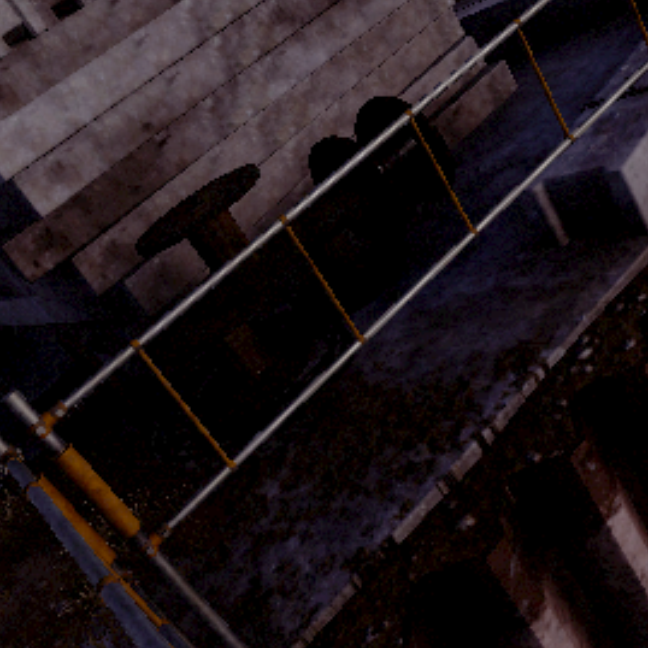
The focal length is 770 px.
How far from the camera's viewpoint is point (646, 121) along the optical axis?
387 centimetres

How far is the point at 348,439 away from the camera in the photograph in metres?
3.69

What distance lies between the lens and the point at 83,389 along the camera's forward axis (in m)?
2.16

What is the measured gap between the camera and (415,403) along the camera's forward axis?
11.9 ft

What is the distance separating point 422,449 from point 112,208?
2.91 meters

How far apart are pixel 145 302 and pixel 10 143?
1.29 m

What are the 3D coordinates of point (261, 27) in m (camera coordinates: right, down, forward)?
(-0.46, -2.12, 5.51)

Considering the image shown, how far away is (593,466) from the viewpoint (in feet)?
9.52

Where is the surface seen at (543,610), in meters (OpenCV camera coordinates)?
(0.78, 1.03, 2.81)

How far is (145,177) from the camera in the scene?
205 inches

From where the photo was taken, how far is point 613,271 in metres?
3.65

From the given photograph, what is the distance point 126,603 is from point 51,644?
9.39 feet

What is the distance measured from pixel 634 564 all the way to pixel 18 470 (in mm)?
2374

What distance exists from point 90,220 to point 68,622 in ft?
8.44

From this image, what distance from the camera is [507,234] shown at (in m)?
4.57

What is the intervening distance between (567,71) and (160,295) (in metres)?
3.89

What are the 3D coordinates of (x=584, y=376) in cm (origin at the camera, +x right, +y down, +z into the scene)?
(106, 22, 321)

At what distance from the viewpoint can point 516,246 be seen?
4.38 m
